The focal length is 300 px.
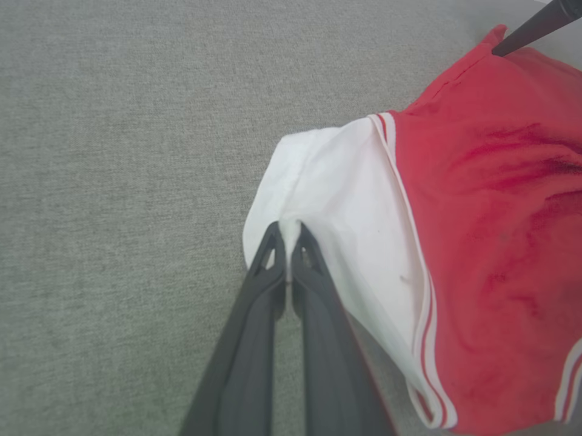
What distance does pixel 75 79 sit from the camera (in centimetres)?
17.5

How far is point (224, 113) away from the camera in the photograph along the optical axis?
18.3cm

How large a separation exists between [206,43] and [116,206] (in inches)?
5.36

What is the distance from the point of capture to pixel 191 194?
15.8 cm

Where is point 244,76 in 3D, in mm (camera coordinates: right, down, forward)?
(-32, -97, 200)

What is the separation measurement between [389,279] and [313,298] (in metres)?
0.09

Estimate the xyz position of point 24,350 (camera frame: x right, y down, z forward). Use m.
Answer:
(-0.108, 0.054, 0.121)

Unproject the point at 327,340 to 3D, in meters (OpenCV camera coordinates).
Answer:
(0.008, 0.026, 0.064)

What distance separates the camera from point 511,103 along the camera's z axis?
244 millimetres

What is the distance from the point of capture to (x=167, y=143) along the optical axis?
0.17 m

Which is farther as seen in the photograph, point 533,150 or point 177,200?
point 533,150

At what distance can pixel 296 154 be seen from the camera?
6.74 inches

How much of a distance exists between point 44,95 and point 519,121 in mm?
310

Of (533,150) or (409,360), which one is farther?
(533,150)

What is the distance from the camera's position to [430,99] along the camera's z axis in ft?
0.72

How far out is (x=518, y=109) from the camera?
24.2cm

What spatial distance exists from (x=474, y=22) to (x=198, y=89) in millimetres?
326

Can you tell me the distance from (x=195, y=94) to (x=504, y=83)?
26.5cm

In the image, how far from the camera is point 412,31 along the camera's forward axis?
0.894 ft

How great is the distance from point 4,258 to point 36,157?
0.174 feet
